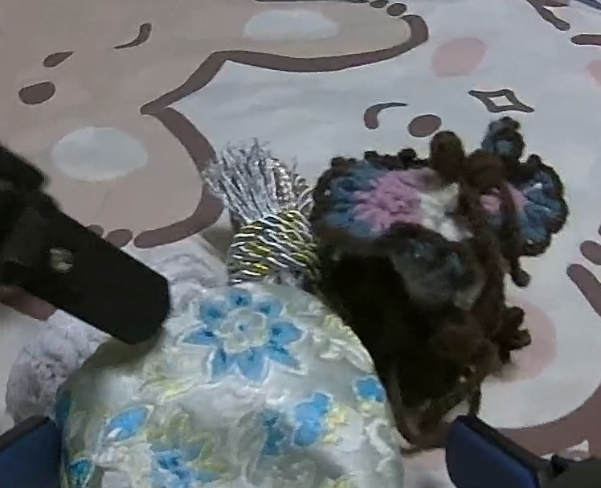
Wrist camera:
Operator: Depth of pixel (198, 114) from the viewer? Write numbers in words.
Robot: Thirty-two centimetres.
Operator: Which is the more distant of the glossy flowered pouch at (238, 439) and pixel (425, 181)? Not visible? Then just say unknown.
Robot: Pixel (425, 181).
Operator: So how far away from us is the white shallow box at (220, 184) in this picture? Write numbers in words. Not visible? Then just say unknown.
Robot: unknown
